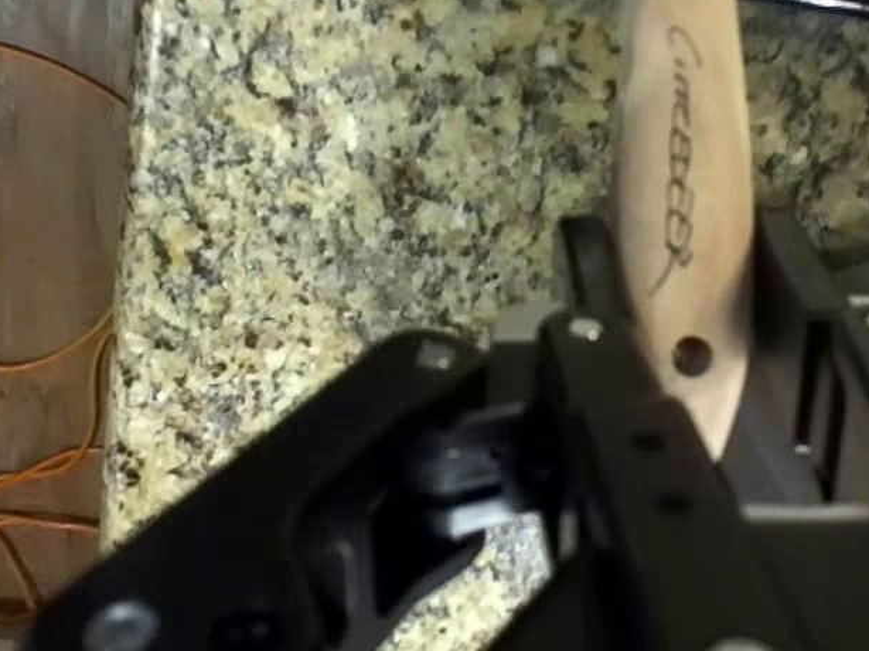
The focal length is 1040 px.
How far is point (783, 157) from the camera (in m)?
0.399
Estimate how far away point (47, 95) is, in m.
1.241
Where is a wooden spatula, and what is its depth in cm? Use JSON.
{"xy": [682, 89], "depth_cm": 16.2}
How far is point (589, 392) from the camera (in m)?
0.110
